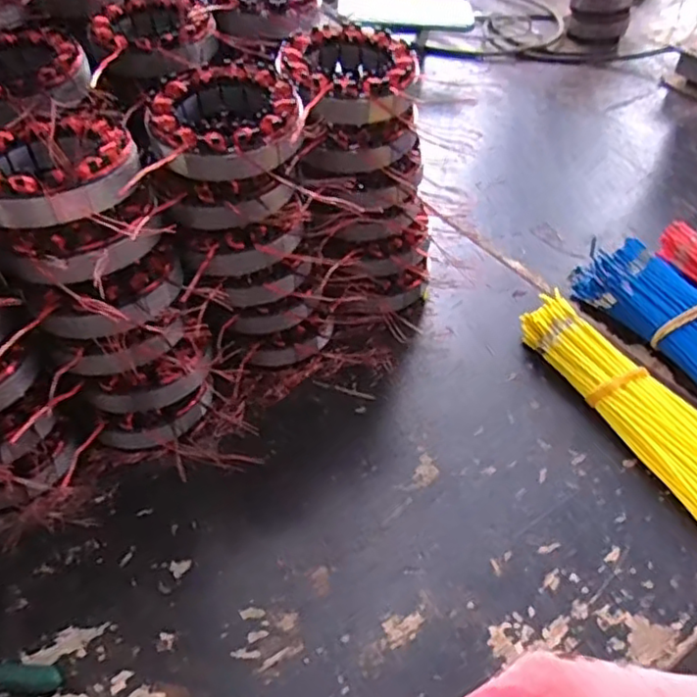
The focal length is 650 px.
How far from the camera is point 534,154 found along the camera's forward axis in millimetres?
702

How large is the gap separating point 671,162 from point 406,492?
0.52m

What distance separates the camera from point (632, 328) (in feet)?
1.63

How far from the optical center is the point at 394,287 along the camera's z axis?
503mm

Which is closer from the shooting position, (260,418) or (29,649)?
(29,649)

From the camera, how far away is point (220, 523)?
0.39 m

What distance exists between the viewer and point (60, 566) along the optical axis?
374 millimetres

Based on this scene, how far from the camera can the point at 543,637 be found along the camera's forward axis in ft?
1.13

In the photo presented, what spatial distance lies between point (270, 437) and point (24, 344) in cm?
16.1

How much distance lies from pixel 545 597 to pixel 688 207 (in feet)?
1.50

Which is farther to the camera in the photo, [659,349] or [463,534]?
[659,349]

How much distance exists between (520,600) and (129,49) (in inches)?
16.75

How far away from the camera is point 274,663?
336 mm

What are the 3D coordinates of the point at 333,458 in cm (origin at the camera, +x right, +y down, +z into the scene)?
(-1.0, 7.2, 43.0)

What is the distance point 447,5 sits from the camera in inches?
32.81

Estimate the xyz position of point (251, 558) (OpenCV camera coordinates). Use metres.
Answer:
(-0.056, 0.121, 0.377)

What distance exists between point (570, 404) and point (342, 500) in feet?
0.58

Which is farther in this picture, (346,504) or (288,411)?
(288,411)

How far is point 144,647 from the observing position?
1.122ft

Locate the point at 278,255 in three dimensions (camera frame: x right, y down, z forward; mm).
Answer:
(-43, -57, 400)

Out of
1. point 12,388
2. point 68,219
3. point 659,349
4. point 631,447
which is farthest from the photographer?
point 659,349

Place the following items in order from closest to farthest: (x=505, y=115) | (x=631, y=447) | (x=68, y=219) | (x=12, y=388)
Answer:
(x=68, y=219)
(x=12, y=388)
(x=631, y=447)
(x=505, y=115)

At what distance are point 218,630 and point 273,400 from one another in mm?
164
